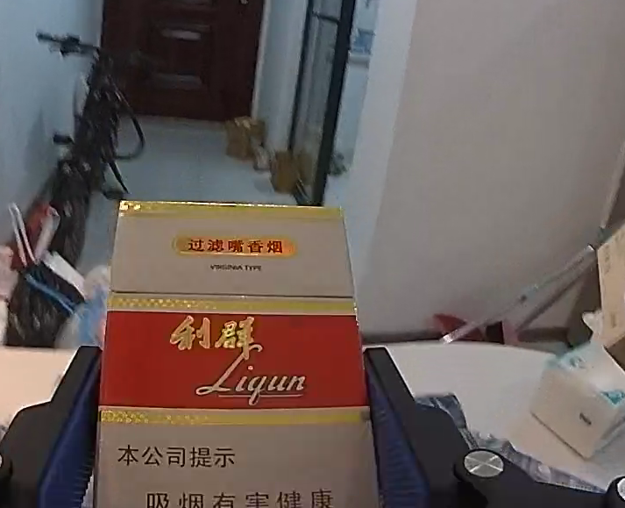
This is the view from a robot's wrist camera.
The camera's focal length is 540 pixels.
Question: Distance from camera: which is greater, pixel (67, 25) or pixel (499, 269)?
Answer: Pixel (67, 25).

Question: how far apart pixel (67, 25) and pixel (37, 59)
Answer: Roughly 0.64 m.

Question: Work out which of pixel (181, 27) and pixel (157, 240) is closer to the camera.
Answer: Pixel (157, 240).

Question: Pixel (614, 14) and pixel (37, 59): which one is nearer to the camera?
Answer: Pixel (614, 14).

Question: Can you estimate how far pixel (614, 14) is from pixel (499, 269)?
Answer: Roughly 0.96 m.

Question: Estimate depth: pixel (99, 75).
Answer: Roughly 1.82 m.

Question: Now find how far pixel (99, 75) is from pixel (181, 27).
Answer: Roughly 2.08 m.

